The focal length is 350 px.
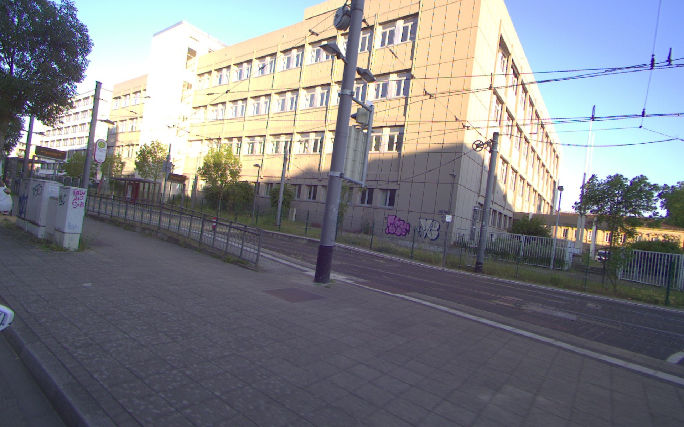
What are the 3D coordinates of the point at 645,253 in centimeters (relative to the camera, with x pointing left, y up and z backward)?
(-1828, -176, -2126)

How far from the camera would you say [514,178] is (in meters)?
41.5

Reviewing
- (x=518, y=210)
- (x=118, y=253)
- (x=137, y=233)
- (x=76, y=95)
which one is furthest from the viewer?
(x=518, y=210)

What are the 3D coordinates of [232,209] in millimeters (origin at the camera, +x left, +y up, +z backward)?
(11697, 1371, -36854)

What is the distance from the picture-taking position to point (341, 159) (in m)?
7.82

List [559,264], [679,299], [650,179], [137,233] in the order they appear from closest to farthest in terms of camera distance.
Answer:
[137,233] < [679,299] < [650,179] < [559,264]

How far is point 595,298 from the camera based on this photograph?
12453 mm

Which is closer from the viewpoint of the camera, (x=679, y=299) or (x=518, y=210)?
(x=679, y=299)

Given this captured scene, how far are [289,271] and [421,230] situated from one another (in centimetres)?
2003

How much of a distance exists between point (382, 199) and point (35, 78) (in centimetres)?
2417

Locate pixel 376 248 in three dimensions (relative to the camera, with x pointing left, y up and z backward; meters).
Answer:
(-1.87, -1.43, -20.23)

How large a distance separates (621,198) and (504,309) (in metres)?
10.3

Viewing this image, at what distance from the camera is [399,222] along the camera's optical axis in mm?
28937

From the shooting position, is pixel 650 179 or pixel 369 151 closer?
pixel 369 151

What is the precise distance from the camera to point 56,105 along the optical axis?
35.3 feet

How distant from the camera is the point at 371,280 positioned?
948 centimetres

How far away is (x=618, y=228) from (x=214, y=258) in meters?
17.4

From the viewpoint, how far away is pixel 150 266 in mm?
7655

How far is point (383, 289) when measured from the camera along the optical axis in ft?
27.0

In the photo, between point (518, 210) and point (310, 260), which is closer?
point (310, 260)

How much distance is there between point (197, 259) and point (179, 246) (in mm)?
2200

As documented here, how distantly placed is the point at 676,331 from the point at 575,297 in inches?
164

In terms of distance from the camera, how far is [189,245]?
10.6 m
